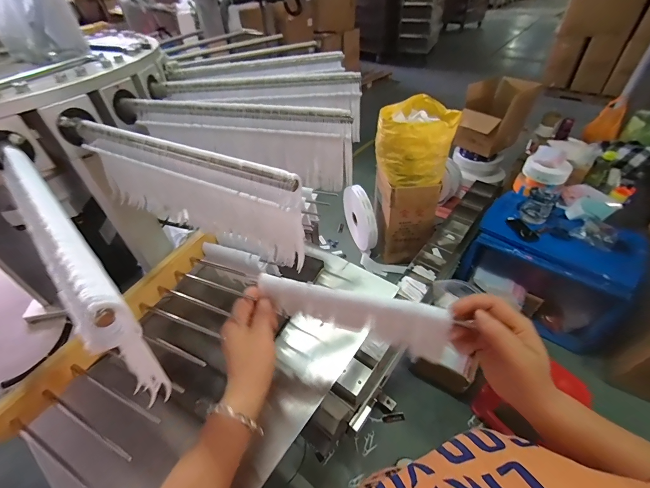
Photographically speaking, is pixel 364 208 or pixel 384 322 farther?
pixel 364 208

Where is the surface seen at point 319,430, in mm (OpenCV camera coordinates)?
(-20, 645, 1057)

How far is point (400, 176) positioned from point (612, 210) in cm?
103.7

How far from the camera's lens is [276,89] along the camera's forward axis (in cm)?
34.3

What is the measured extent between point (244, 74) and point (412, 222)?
138.3 cm

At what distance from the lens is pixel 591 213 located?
1472 mm

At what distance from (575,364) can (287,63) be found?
1.823m

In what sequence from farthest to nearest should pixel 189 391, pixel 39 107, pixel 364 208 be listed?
pixel 364 208 → pixel 189 391 → pixel 39 107

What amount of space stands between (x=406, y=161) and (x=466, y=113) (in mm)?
801

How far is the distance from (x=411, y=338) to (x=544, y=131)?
2145 millimetres

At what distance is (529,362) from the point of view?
274mm

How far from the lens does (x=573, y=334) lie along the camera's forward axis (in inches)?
56.76

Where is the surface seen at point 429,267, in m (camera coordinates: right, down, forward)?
(0.504, 0.115, 1.468)

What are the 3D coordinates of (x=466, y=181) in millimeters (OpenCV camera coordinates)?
(1004, -443, 2164)

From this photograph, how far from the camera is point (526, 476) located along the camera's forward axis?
23.6 centimetres

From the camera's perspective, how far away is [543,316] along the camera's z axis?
4.904 feet

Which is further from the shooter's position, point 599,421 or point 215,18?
point 215,18

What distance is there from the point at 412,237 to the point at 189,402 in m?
1.517

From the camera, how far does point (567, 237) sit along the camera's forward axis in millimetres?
1397

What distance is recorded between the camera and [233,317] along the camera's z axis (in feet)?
1.110

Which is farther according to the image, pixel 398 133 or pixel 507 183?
pixel 507 183

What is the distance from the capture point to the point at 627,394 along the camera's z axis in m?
1.348

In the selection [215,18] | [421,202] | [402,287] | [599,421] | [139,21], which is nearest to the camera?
[599,421]
